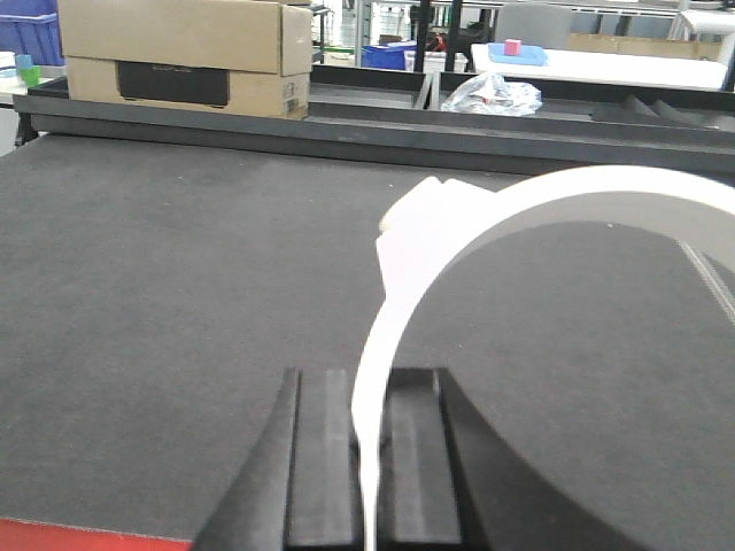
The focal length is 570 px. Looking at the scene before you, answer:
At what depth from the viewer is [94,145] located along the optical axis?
3.971 ft

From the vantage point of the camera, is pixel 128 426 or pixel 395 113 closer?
pixel 128 426

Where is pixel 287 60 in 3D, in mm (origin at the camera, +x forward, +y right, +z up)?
(1178, -163, 402)

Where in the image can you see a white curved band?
(482, 219)

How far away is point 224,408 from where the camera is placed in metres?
0.573

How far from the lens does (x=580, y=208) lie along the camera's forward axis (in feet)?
0.497

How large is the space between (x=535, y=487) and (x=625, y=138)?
140.0cm

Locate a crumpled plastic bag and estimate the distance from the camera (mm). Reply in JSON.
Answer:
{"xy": [488, 94], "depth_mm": 1808}

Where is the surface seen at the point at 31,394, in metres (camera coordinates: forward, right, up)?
(0.578, -0.336, -0.140)

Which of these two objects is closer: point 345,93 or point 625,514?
point 625,514

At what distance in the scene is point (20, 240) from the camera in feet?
2.797

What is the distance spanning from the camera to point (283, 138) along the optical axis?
3.896ft

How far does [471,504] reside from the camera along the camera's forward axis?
0.080m

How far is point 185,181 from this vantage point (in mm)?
1063

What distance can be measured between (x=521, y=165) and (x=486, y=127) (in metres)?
0.274

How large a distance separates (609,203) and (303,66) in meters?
1.210

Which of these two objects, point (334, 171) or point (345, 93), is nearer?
point (334, 171)

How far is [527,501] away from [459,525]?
1.1cm

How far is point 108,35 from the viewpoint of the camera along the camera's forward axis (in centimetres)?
116.1
